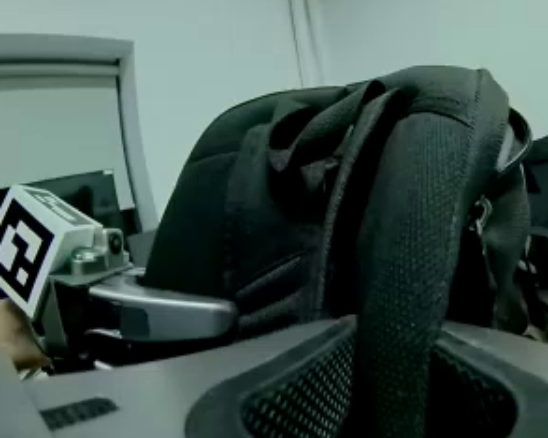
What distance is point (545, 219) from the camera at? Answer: 111.1 cm.
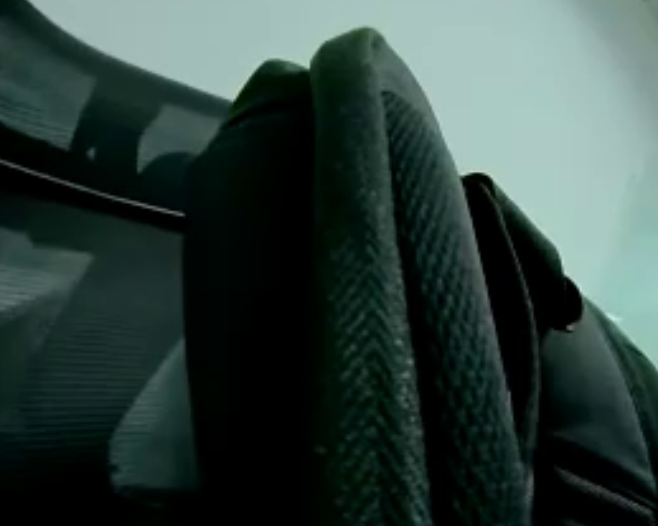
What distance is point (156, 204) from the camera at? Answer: 32.7 cm.
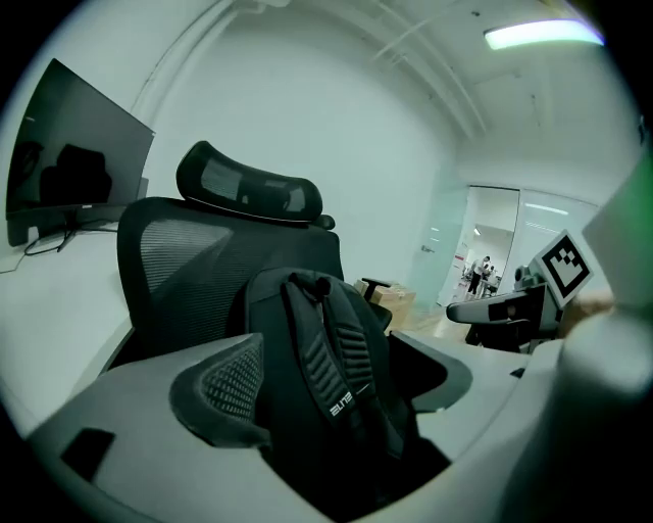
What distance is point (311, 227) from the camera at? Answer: 48.6 cm.
